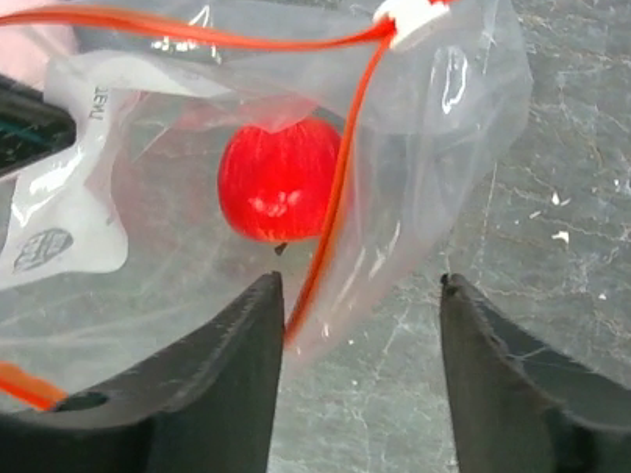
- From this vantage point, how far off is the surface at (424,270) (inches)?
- 15.6 inches.
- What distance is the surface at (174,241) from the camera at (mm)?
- Estimated at 423 millimeters.
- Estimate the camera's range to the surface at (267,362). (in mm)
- Estimated at 128 millimeters.
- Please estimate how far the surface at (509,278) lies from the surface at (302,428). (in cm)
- roughly 16.5 centimeters
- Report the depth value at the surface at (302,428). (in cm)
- About 39.6 centimeters.
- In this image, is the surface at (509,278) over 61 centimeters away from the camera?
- No
